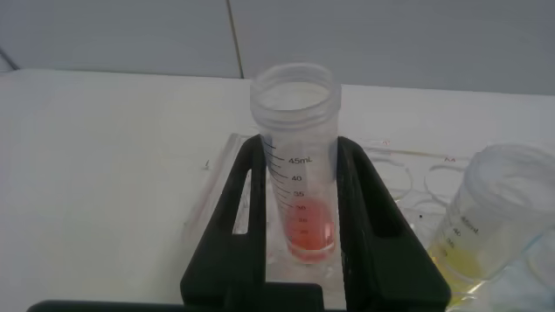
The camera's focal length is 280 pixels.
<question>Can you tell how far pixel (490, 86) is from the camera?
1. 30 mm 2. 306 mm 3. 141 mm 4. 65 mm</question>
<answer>2</answer>
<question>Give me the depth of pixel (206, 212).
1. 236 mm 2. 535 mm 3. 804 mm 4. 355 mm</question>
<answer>1</answer>
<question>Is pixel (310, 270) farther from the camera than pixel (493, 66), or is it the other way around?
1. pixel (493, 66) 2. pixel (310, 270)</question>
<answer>1</answer>
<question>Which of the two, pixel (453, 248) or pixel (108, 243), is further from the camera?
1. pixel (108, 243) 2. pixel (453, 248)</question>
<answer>1</answer>
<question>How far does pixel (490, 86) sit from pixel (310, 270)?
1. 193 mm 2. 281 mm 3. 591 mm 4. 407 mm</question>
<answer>2</answer>
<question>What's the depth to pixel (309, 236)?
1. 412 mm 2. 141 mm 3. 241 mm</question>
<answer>2</answer>
